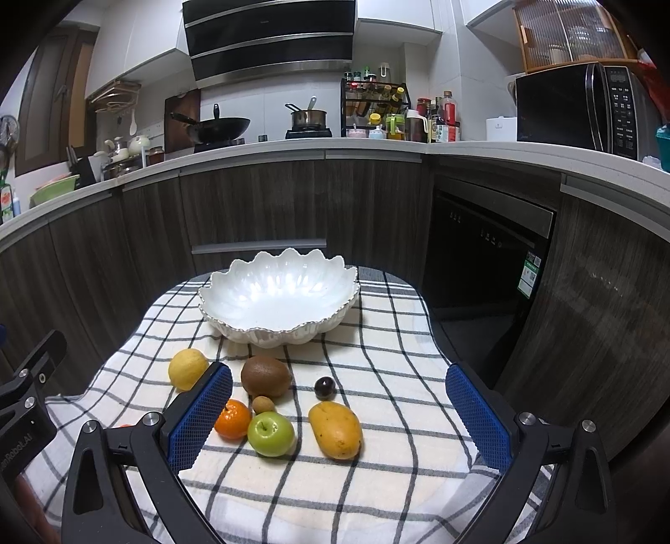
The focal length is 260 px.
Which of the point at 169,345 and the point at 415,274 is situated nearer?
the point at 169,345

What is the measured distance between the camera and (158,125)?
110.6 centimetres

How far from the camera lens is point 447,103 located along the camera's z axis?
749mm

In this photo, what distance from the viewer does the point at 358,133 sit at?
102.7cm

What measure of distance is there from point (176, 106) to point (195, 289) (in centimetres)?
142.1

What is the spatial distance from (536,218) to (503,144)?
0.168 meters

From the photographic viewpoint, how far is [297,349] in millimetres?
390

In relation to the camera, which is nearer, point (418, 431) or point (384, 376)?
point (418, 431)

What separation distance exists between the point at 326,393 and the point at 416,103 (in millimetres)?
1413

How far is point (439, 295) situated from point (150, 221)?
1.252 meters

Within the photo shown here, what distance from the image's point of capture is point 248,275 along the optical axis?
1.720 feet

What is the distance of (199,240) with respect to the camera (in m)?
0.966

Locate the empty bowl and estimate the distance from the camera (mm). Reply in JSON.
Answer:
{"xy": [235, 301], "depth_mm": 480}

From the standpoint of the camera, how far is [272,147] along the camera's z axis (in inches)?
31.18

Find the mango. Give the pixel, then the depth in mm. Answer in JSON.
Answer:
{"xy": [335, 429], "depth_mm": 227}

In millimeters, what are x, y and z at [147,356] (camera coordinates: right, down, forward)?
(-330, 118, 343)

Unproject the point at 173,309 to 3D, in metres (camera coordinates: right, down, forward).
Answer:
(-0.357, 0.045, 0.475)

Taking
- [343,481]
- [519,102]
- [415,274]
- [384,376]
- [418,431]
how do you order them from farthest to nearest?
[415,274]
[519,102]
[384,376]
[418,431]
[343,481]

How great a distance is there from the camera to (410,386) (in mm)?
316
